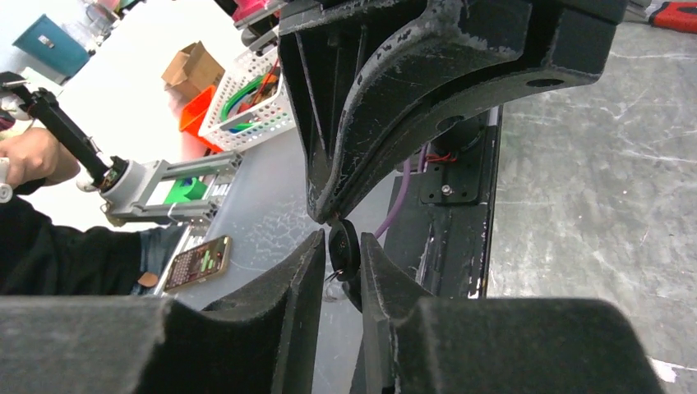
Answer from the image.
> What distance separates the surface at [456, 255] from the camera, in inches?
15.1 in
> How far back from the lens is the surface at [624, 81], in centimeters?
39.3 cm
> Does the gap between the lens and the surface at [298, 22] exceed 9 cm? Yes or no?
yes
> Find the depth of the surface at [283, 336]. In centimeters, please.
6.1 cm
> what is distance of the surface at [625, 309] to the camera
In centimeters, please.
28.5 cm
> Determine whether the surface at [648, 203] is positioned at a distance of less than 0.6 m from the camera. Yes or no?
yes
